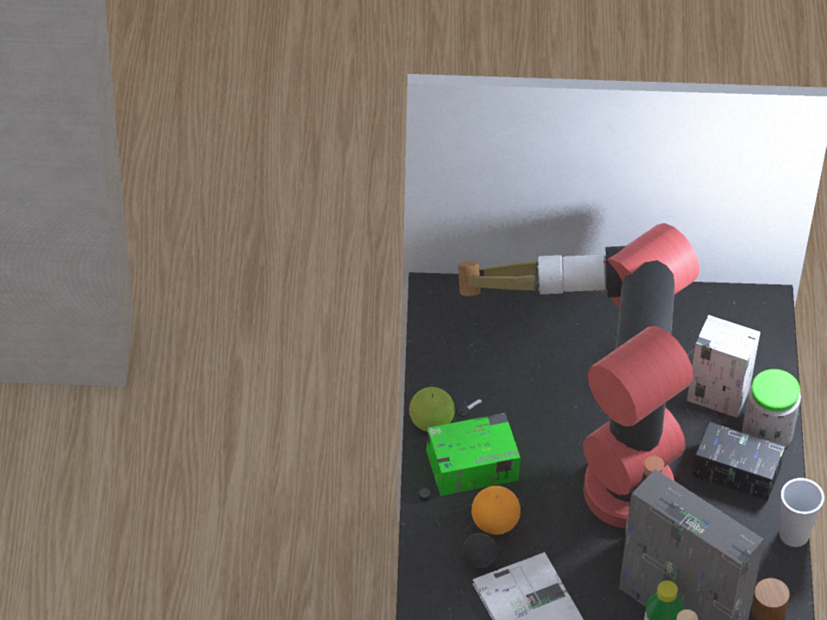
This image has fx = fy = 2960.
depth to the box located at (473, 454) (m): 4.73
the surface at (158, 139) distance from lens (m): 6.23
depth to the cylinder located at (770, 600) (m): 4.59
the cup located at (799, 511) observed depth (m): 4.71
